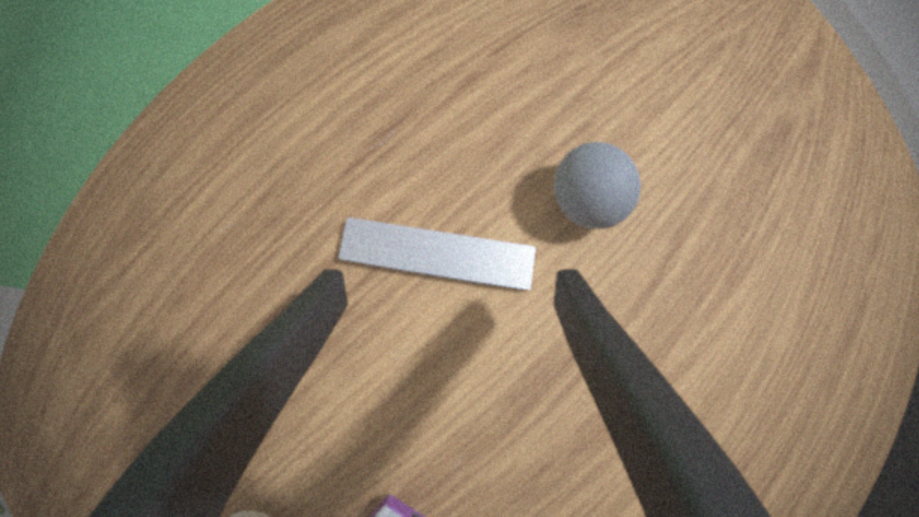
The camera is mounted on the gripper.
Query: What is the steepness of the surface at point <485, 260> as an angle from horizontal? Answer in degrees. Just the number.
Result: 0
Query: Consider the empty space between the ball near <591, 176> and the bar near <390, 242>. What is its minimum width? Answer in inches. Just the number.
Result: 0.8
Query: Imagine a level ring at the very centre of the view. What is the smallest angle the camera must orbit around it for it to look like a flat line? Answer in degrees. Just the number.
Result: 81
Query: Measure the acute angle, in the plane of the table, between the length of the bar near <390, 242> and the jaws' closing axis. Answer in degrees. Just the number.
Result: 9
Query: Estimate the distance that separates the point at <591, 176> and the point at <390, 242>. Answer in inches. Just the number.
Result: 3.6
